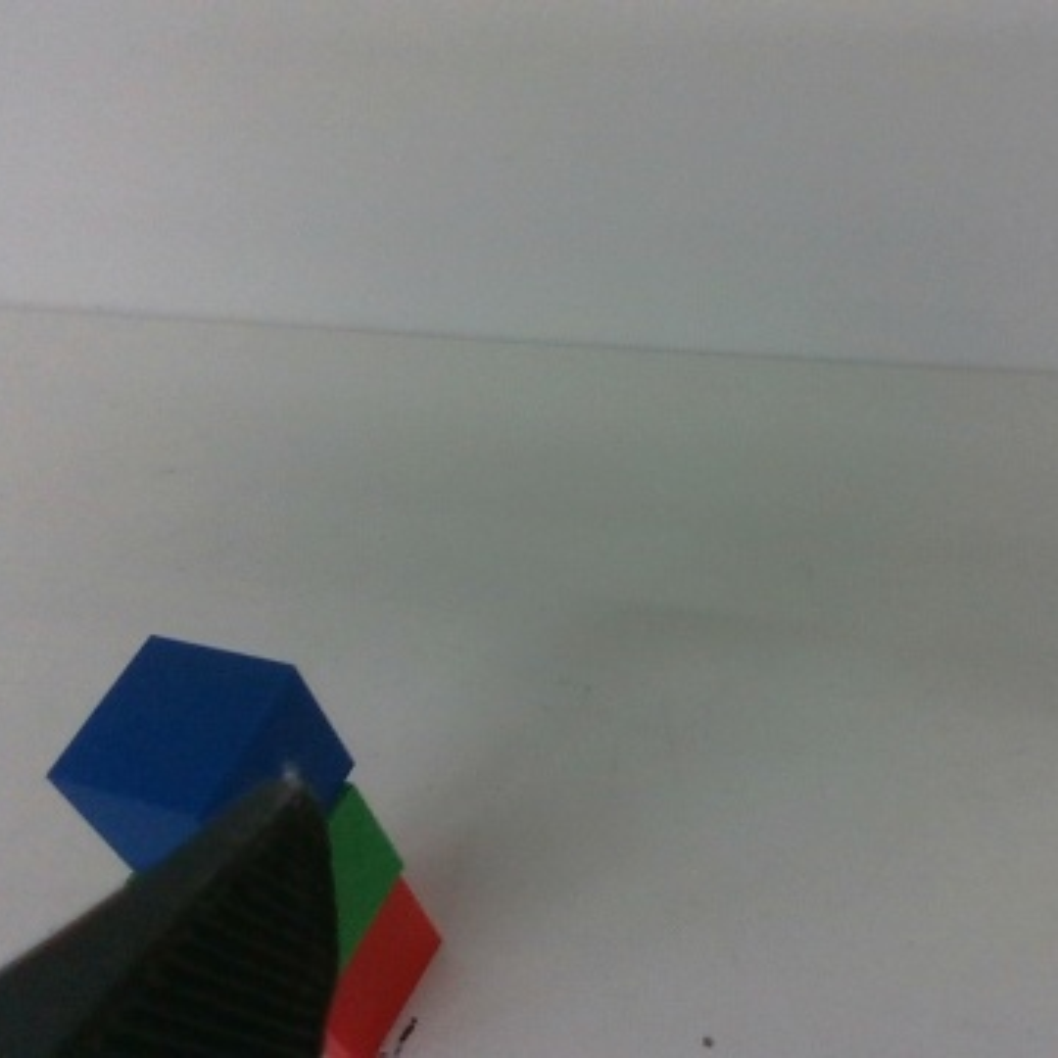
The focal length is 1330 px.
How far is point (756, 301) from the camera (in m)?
0.657
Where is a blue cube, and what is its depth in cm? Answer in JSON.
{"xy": [204, 724], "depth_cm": 34.9}
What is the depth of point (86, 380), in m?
0.702
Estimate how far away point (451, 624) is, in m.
0.569
